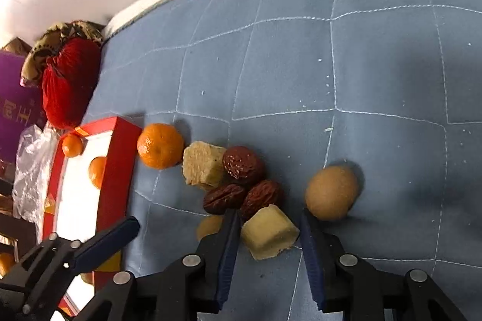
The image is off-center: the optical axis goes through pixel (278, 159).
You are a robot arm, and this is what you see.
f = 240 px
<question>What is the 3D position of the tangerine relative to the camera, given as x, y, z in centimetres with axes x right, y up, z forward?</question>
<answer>(-7.4, 0.5, 15.4)</answer>
